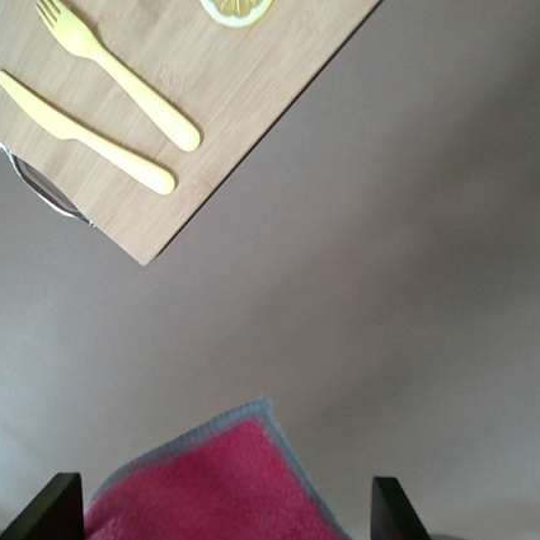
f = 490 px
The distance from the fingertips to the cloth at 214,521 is 20mm.
